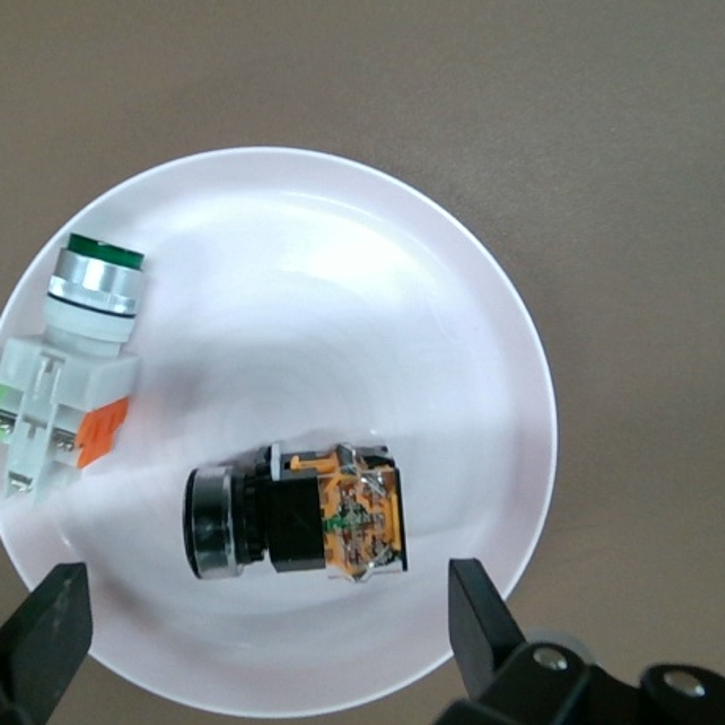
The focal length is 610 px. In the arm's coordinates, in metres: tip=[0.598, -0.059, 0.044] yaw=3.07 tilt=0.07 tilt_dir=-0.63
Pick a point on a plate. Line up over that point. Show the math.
Plate: pixel (324, 309)
Going straight down, the gripper lands at: (277, 539)
Gap right in the image ≈ 0.014 m
Gap up in the image ≈ 0.069 m
Image right, in the arm's axes = (cos(yaw), sin(yaw)) = (cos(3.07), sin(3.07)) = (-0.997, 0.072)
Image up, in the arm's axes = (-sin(yaw), cos(yaw)) = (-0.072, -0.997)
Move = gap right × image right + gap up × image up = 0.014 × (-0.997, 0.072) + 0.069 × (-0.072, -0.997) = (-0.019, -0.068) m
Target = tip + move = (0.598, -0.059) + (-0.019, -0.068) = (0.579, -0.127) m
Distance to move = √((-0.019)² + (-0.068)²) = 0.071 m
Lined up to begin with (within 0.02 m)? 0.071 ≥ 0.02, so no
